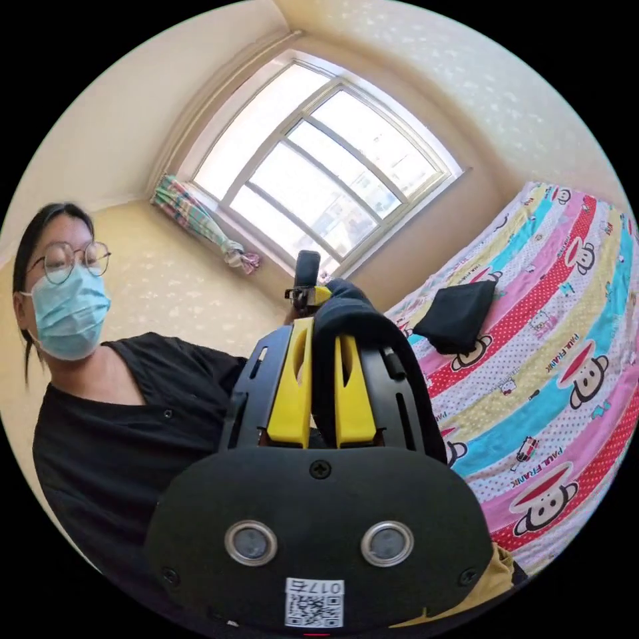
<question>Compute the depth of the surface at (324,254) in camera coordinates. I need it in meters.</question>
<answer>1.651 metres.</answer>
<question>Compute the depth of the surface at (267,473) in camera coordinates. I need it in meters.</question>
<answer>0.043 metres.</answer>
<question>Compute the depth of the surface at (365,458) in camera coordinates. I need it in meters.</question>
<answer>0.047 metres.</answer>
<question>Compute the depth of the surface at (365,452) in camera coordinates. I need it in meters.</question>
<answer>0.048 metres.</answer>
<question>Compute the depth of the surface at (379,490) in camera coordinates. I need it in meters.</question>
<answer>0.038 metres.</answer>
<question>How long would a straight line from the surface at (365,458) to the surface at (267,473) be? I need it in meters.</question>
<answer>0.029 metres.</answer>
